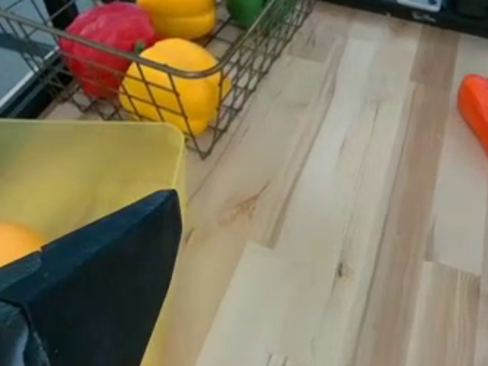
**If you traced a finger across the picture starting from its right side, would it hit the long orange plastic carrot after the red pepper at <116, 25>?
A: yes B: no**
B

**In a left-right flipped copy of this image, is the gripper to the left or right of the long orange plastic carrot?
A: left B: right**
B

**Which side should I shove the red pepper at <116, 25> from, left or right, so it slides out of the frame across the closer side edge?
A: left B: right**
B

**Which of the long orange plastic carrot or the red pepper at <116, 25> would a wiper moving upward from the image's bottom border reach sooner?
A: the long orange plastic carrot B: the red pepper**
A

